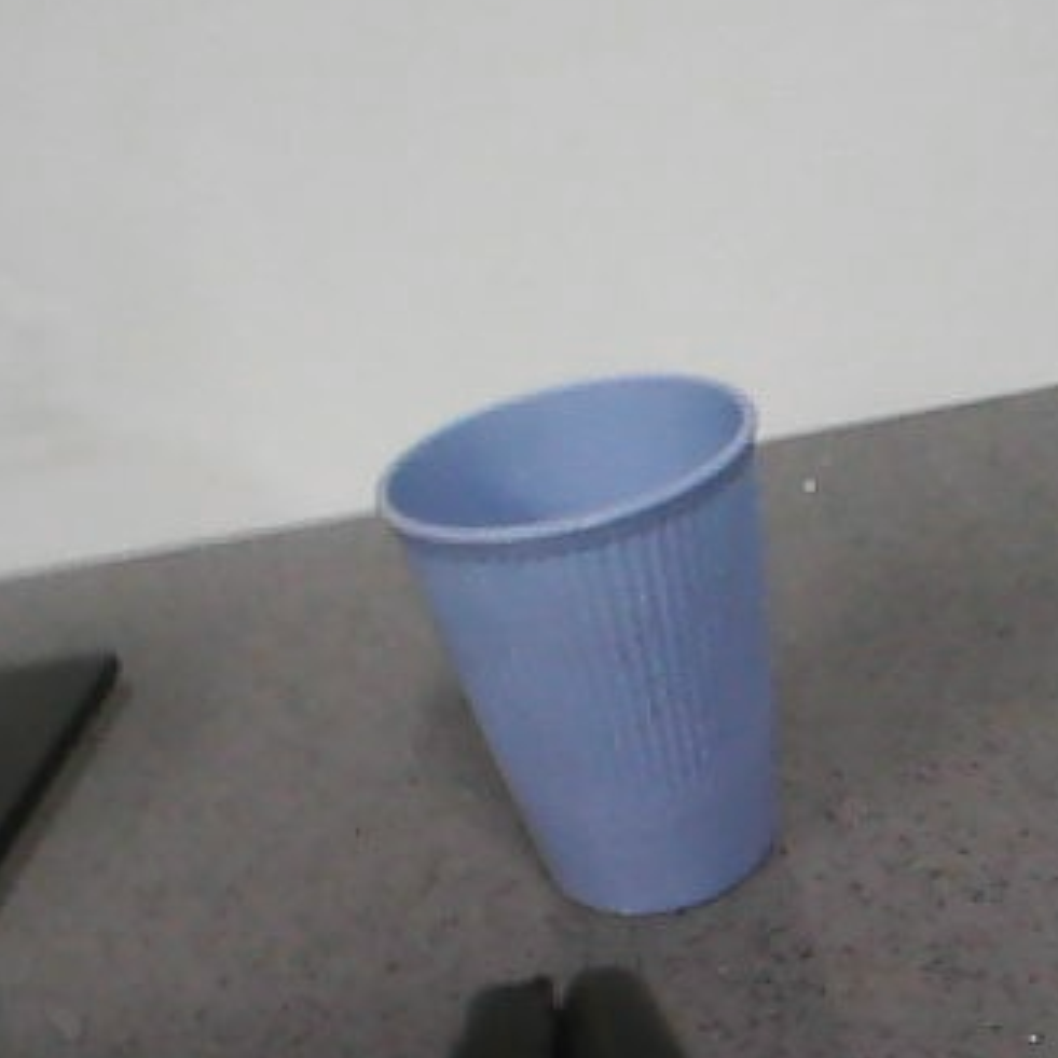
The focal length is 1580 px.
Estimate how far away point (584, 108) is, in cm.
53.2
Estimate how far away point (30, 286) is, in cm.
57.6
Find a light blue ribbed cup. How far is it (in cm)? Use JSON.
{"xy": [616, 632], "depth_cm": 30.8}
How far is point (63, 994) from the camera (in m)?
0.386
